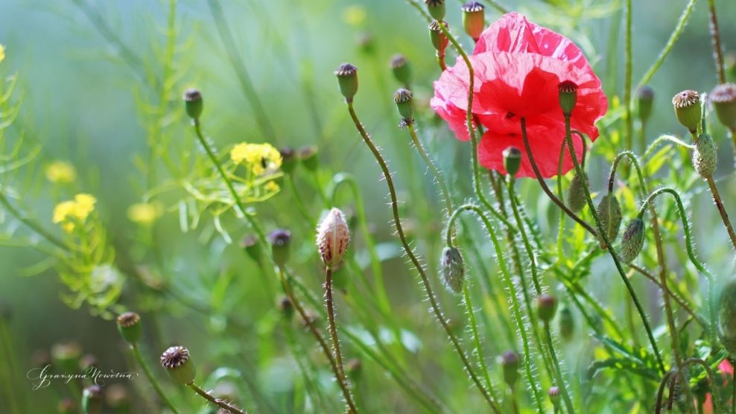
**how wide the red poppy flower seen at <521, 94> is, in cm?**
Close to 6.1 centimetres.

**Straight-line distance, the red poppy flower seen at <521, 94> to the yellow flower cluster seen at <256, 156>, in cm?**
The distance is about 12.6 centimetres.

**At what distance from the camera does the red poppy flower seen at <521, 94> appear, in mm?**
It's about 509 millimetres away.

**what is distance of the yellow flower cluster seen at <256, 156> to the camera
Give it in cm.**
It's roughly 57.8 centimetres from the lens.

